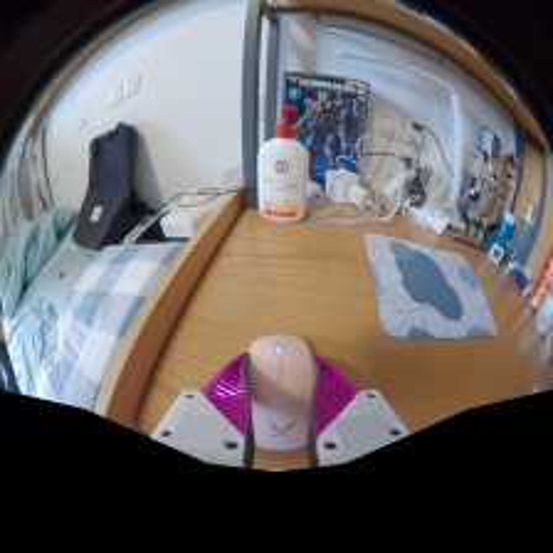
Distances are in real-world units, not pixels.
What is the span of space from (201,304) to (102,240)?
581 millimetres

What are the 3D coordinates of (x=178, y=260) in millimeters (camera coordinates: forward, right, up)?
(252, -123, 19)

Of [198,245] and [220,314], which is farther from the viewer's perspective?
[198,245]

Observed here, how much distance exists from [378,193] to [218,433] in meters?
0.49

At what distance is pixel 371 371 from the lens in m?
0.20

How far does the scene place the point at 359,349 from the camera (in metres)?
0.22

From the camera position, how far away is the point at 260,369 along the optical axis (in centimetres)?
12.9

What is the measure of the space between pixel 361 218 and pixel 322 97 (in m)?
0.30

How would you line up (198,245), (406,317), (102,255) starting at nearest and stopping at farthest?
(406,317), (198,245), (102,255)

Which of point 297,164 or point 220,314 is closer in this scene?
point 220,314

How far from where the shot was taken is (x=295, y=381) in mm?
125

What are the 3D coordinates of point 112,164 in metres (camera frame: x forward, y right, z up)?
(0.535, -0.616, 0.418)

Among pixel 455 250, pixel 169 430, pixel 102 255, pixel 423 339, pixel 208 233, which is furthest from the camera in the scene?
pixel 102 255

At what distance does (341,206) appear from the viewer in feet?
1.47

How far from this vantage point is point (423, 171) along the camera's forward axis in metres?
0.39

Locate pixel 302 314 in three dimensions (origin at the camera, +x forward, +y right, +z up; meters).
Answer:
(0.250, 0.030, -0.046)

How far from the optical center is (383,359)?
8.07 inches

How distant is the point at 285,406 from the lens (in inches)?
4.88

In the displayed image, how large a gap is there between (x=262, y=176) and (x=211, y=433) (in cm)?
35.2

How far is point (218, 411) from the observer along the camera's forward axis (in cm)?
8.0

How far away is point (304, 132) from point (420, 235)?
350mm

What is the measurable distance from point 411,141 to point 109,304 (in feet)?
2.57
